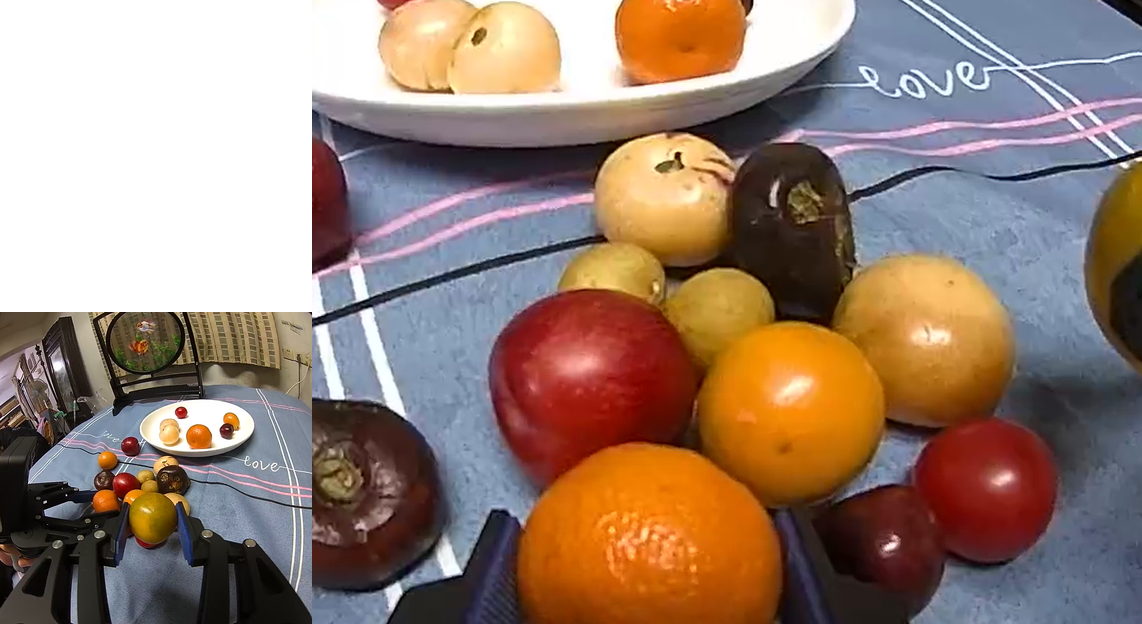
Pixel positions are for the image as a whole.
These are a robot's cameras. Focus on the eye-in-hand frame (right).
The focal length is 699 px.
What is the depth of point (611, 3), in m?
0.305
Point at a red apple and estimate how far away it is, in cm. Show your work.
Position in the image: (594, 381)
Opposite edges: (493, 409), (685, 346)
Size in the image = sqrt((685 - 493)**2 + (409 - 346)**2) = 202 px
True size ~ 3.9 cm
Depth = focal length * true size / size in the image = 699 * 3.9 / 202 = 13.5 cm
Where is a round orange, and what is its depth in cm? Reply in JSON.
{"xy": [650, 557], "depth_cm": 9.8}
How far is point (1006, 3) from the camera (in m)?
0.344
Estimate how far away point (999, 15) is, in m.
0.329
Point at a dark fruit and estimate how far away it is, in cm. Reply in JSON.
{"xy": [337, 489], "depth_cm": 12.6}
